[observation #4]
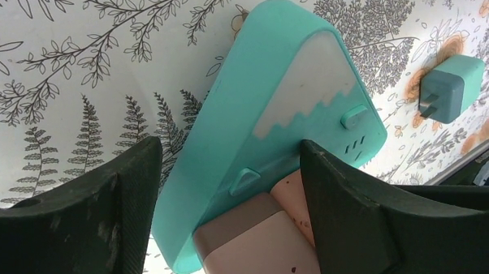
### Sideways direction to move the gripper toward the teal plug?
right

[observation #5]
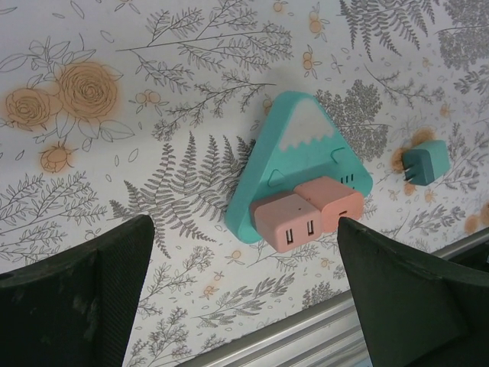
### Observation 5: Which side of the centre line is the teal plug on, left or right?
right

